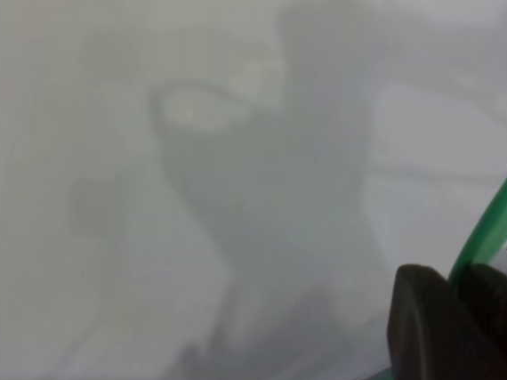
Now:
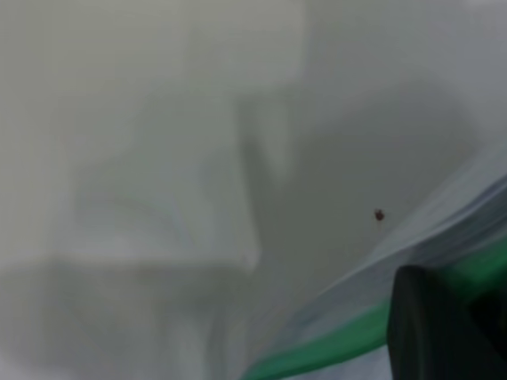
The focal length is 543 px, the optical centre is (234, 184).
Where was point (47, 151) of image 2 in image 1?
out of view
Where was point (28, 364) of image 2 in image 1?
out of view
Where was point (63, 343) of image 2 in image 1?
out of view
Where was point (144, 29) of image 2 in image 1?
[57, 257]
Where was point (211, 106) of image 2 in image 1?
[111, 318]
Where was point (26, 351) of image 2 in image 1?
out of view
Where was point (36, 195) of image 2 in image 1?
out of view
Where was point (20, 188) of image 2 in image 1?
out of view
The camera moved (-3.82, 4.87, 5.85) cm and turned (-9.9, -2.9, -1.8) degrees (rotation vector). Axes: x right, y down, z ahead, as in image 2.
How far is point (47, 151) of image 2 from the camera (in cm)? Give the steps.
Match in image 1: out of view, so can't triangulate
Depth by eye ~ 20.1 cm
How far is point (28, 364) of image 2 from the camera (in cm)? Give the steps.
Match in image 1: out of view, so can't triangulate
Depth by eye ~ 18.3 cm
